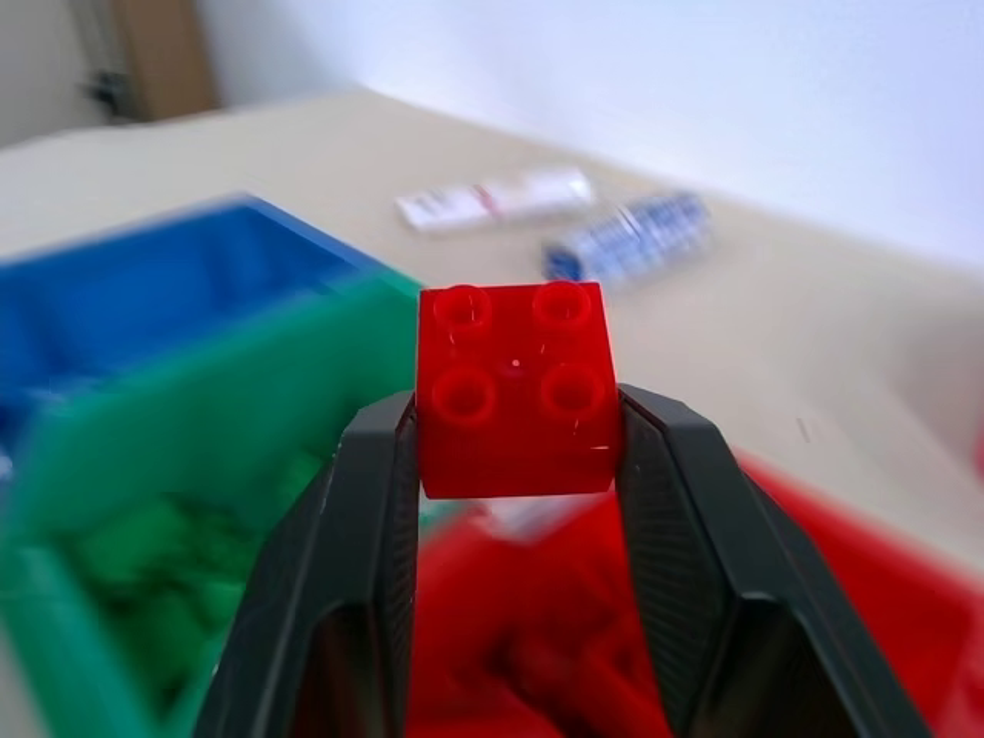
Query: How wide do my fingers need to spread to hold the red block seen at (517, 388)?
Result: 3.0 centimeters
